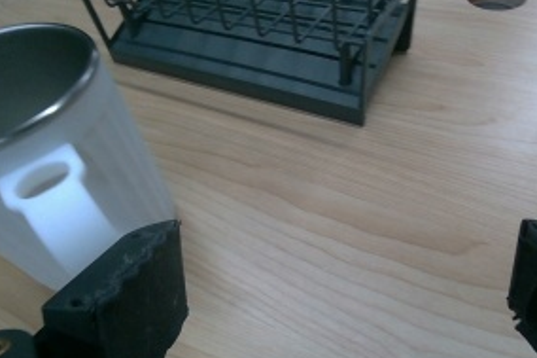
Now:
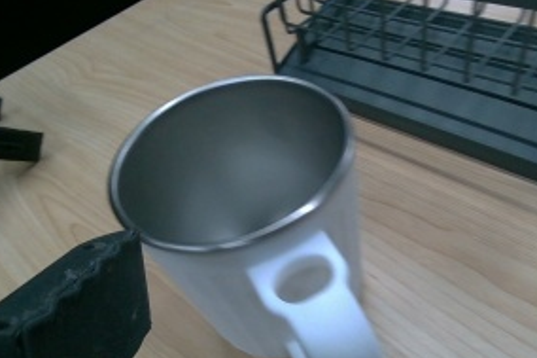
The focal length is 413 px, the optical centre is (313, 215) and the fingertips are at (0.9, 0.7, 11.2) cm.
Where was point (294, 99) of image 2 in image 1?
[54, 44]
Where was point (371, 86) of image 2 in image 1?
[195, 52]
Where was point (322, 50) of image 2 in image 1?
[150, 23]
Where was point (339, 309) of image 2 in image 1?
[66, 197]
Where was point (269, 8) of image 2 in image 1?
out of view
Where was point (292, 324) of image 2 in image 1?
[27, 217]
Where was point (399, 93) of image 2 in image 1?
[220, 56]
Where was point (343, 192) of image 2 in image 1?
[86, 107]
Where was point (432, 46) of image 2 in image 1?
[239, 9]
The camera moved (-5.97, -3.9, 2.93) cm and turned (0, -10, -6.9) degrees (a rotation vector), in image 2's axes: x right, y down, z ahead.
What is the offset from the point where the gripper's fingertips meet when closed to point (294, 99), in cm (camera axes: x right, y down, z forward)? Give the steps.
Match in image 1: (54, 44)
Lens distortion: small
Without the rotation = (54, 44) rotated by (0, 10, 6.9) degrees = (165, 35)
Parallax in x = 165 - 294 = -129 px
Pixels from centre = 165 - 313 = -148 px
Depth = (focal length × move right - pixels from centre × move ahead) / parallax = (413 × (-5.97) - (-148) × 2.93) / (-129) = (-2465.61 - (-433.64)) / (-129) = -2031.97 / (-129) = 15.8 cm
Right of the camera = (x - centre x) × depth / focal length = (294 - 313) × 15.8 / 413 = -0.7 cm
Down from the camera = (y - centre y) × depth / focal length = (99 - 215) × 15.8 / 413 = -4.4 cm
Offset = (right, down, depth) - fingertips = (-0.7, -4.4, 15.8) - (0.9, 0.7, 11.2) = (-1.6, -5.1, 4.6) cm
Is that point where the fingertips would close? no
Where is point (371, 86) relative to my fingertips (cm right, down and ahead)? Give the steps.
Match in image 1: (195, 52)
Lens distortion: small
Without the rotation = (195, 52) rotated by (0, 10, 6.9) degrees = (289, 48)
Parallax in x = 289 - 371 = -82 px
Pixels from centre = 289 - 313 = -24 px
Depth = (focal length × move right - pixels from centre × move ahead) / parallax = (413 × (-5.97) - (-24) × 2.93) / (-82) = (-2465.61 - (-70.32)) / (-82) = -2395.29 / (-82) = 29.2 cm
Right of the camera = (x - centre x) × depth / focal length = (371 - 313) × 29.2 / 413 = 4.1 cm
Down from the camera = (y - centre y) × depth / focal length = (86 - 215) × 29.2 / 413 = -9.1 cm
Offset = (right, down, depth) - fingertips = (4.1, -9.1, 29.2) - (0.9, 0.7, 11.2) = (3.2, -9.8, 18.0) cm
Is that point where the fingertips would close? no
